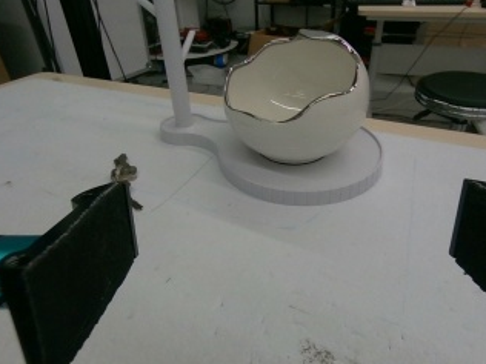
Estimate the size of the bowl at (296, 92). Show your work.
True span ~ 12.3 cm
Opposite edges: (233, 131), (364, 66)
Span in the image = sqrt((364 - 233)**2 + (131 - 66)**2) = 146 px
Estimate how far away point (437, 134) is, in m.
0.40
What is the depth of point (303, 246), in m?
0.25
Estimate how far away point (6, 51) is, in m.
1.80
